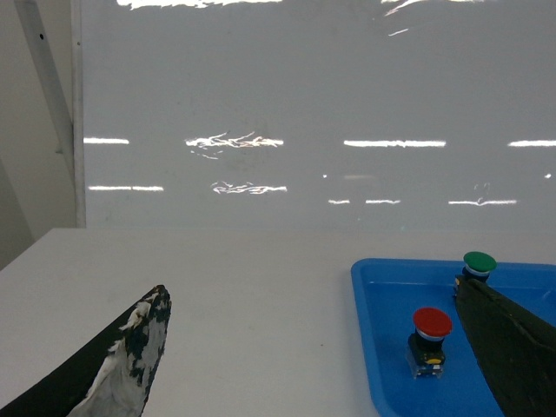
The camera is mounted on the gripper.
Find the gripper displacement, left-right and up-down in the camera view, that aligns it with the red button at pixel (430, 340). 14.2 centimetres right, 22.0 centimetres down.
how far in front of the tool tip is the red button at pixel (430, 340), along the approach 16.0 centimetres.
